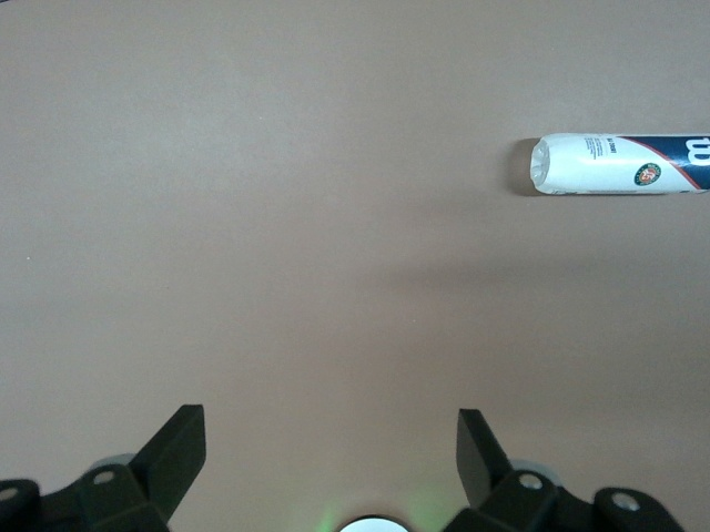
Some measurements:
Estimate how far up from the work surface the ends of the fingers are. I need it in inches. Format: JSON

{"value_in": 17.7}

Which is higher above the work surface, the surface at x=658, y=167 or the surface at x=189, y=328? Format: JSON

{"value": "surface at x=658, y=167"}

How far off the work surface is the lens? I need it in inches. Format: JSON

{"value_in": 23.4}

